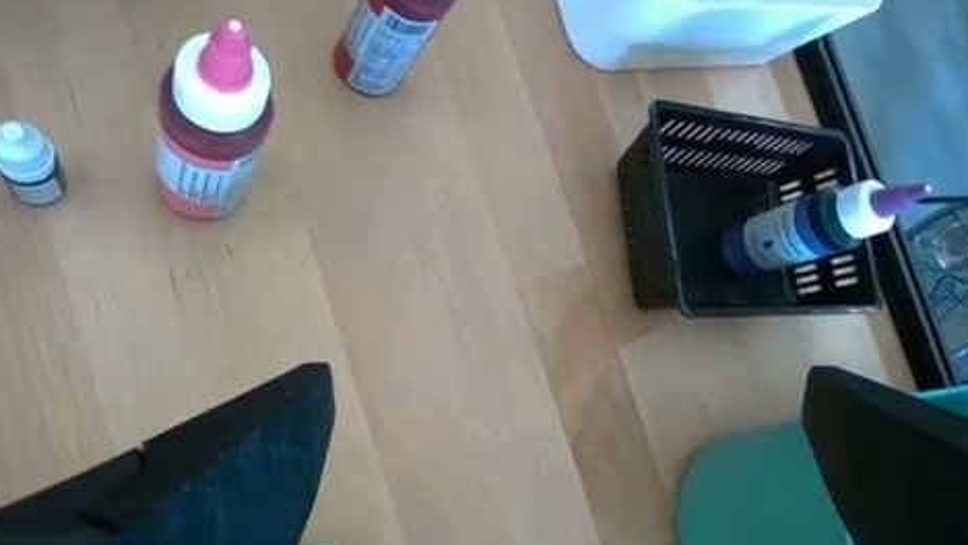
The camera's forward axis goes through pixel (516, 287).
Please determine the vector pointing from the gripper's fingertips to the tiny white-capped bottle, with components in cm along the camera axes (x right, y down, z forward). (-17.4, -6.1, 11.3)
